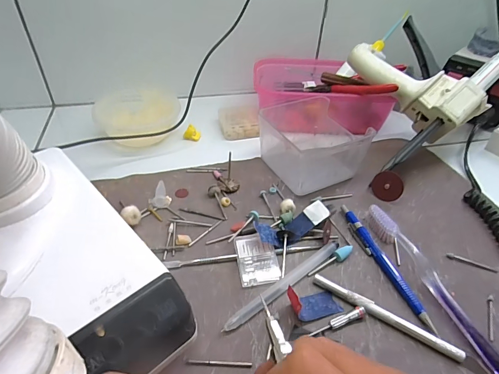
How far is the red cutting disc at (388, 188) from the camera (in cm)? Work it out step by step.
Opposite edges: (369, 186), (404, 186)
Actual size across the line of sight: about 3.7 cm
Apparent size = 404 - 369 = 35 px
Focal length: about 340 px
Depth = focal length * actual size / apparent size = 340 * 3.7 / 35 = 35.9 cm
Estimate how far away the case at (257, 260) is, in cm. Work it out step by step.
Opposite edges: (253, 234), (262, 285)
Actual size across the line of sight: about 4.5 cm
Apparent size = sqrt((262 - 253)^2 + (285 - 234)^2) = 52 px
Depth = focal length * actual size / apparent size = 340 * 4.5 / 52 = 29.4 cm
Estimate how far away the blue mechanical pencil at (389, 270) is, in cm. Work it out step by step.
Opposite edges: (341, 205), (437, 336)
Actual size across the line of sight: about 14.3 cm
Apparent size = sqrt((437 - 341)^2 + (336 - 205)^2) = 162 px
Depth = focal length * actual size / apparent size = 340 * 14.3 / 162 = 30.0 cm
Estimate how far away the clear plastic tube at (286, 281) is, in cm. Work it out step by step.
Opposite edges: (221, 331), (338, 244)
Actual size across the line of sight: about 12.0 cm
Apparent size = sqrt((338 - 221)^2 + (331 - 244)^2) = 146 px
Depth = focal length * actual size / apparent size = 340 * 12.0 / 146 = 27.9 cm
